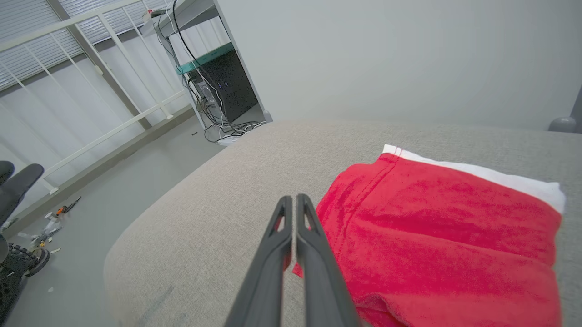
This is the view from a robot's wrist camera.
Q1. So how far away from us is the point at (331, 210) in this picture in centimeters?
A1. About 17.6 centimetres.

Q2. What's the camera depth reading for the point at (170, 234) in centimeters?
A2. About 33.5 centimetres.

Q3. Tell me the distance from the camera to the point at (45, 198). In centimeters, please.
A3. About 180.3 centimetres.

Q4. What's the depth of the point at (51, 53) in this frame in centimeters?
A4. About 158.5 centimetres.

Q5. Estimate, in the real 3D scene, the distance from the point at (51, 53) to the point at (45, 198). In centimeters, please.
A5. About 117.4 centimetres.

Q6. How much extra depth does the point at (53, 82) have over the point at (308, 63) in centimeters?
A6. About 90.8 centimetres.

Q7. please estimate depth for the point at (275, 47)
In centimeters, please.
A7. About 78.1 centimetres.

